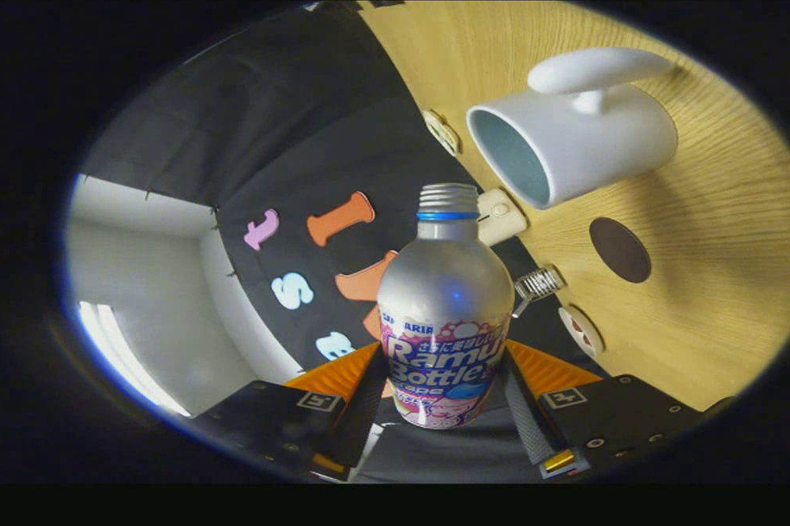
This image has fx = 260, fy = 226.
- What's the minimum gripper opening that fits around the bottle? A rough figure will do.
- approximately 61 mm
- At what distance from the camera does the bottle appear? A rough figure will do.
- approximately 101 mm
- What is the distance between the white cup seen at (575,134) and the bottle seen at (445,291), measured point to point? A rough figure will do.
- approximately 105 mm
- What depth does the camera see the white cup at? A rough figure will do.
- approximately 99 mm
